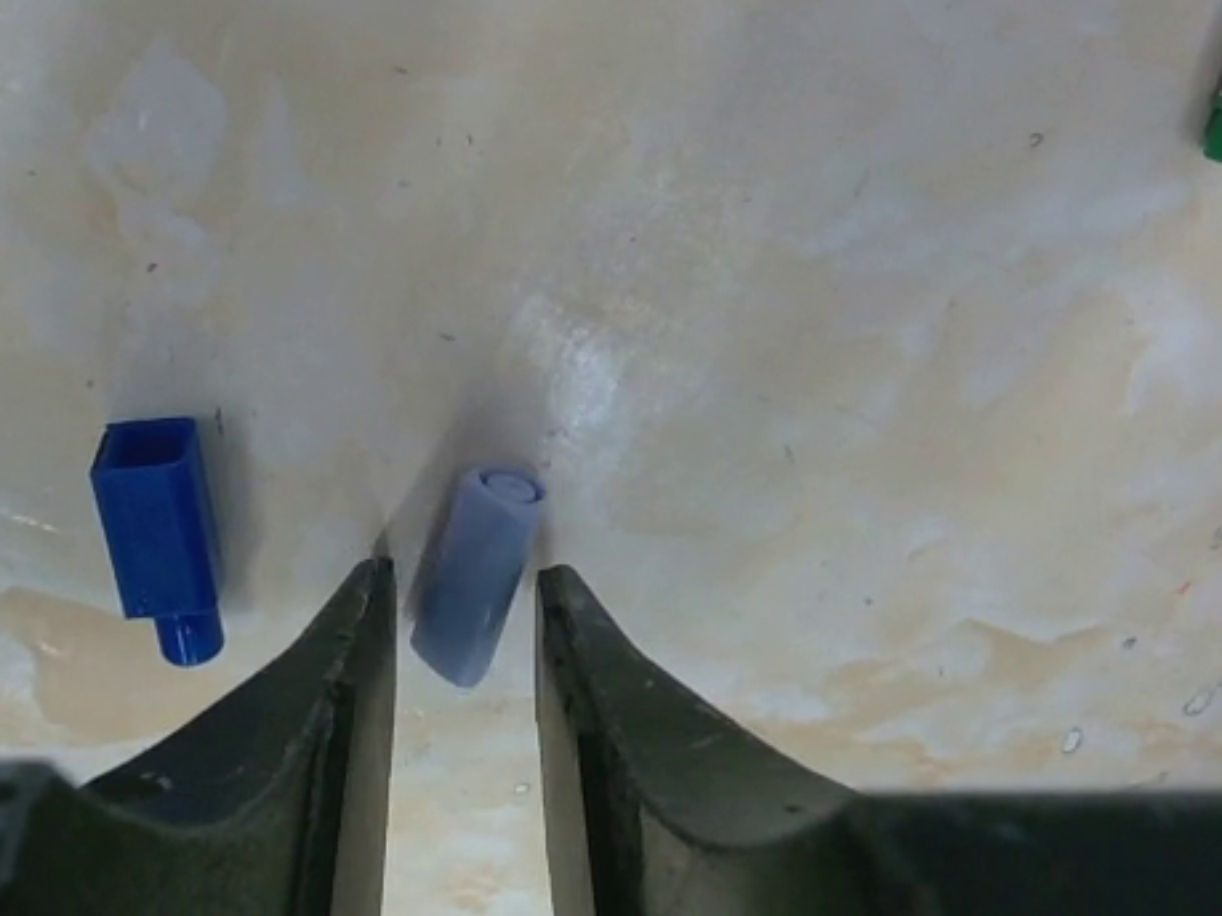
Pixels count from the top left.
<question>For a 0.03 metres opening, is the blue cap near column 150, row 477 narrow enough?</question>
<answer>Yes</answer>
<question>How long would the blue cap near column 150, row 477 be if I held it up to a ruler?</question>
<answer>0.035 metres</answer>
